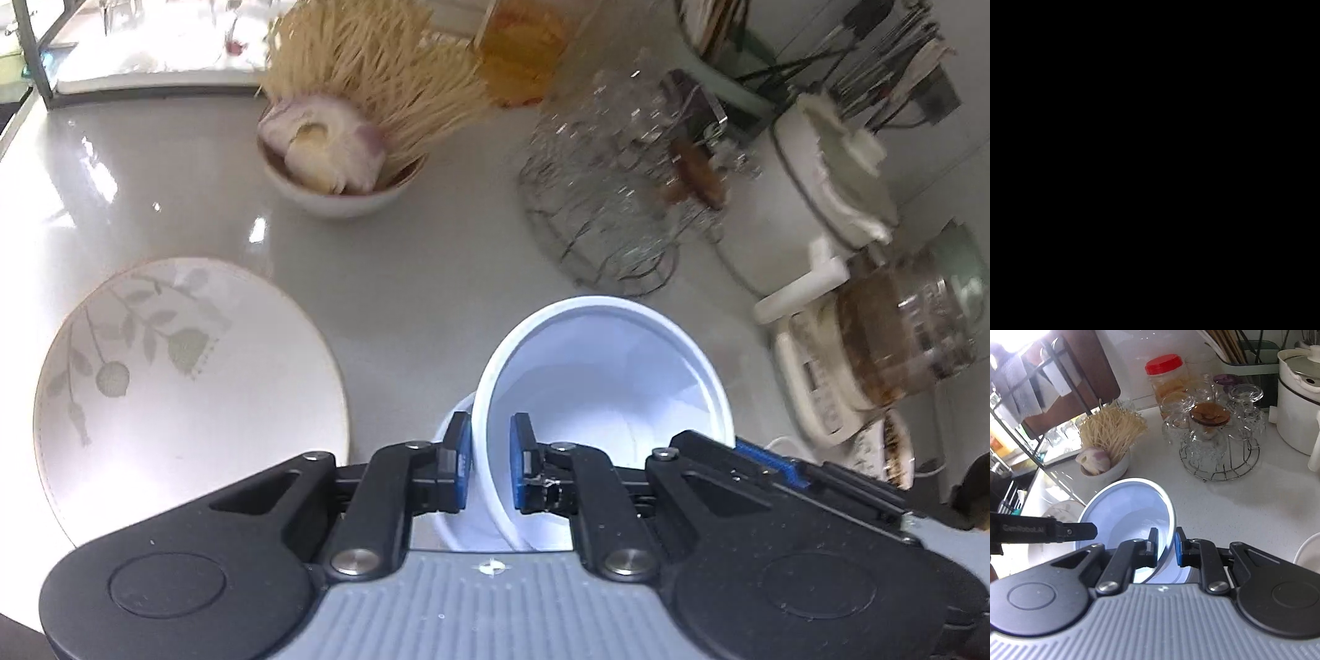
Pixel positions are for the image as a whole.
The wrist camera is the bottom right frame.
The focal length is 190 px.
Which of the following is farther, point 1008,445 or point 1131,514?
point 1008,445

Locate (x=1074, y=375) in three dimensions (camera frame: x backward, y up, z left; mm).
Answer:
(-362, 292, 203)

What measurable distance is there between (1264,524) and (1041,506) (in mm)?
547

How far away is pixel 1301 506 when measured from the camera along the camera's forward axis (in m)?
0.25

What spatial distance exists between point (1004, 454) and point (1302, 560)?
1165mm

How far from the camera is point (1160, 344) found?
0.37 m

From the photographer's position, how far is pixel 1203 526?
0.30 metres

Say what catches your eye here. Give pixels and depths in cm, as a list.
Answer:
- white cooker (1313, 399): 18.9 cm
- metal shelf (1060, 368): 30.3 cm

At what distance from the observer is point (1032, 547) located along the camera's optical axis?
335mm

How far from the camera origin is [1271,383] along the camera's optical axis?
317mm

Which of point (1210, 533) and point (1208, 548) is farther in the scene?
point (1210, 533)

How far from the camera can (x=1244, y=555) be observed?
74 millimetres

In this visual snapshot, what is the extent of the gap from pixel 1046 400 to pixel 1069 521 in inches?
12.54

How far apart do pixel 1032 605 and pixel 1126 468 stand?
357 millimetres

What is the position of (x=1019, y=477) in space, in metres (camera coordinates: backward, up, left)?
(-0.670, 0.070, 0.604)

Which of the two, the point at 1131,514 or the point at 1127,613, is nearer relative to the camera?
the point at 1127,613

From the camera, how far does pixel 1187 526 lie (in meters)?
0.31

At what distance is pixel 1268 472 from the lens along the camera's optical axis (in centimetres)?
30.5
